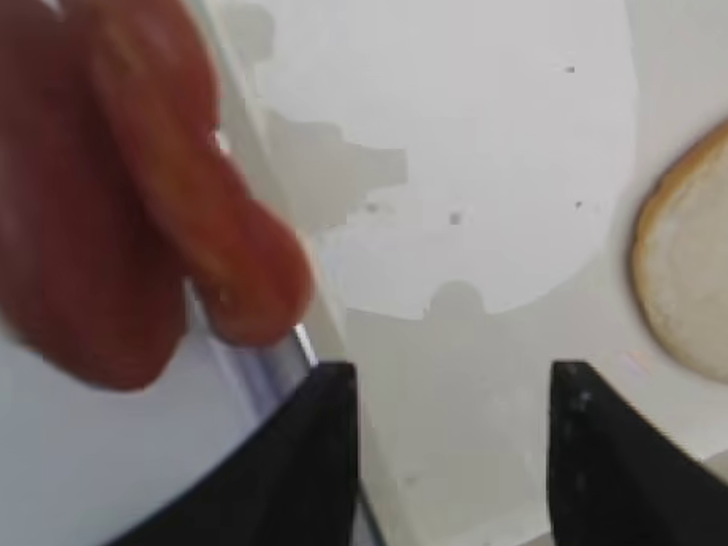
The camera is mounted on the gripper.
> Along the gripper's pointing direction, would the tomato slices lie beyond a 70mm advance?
no
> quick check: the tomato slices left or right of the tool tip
left
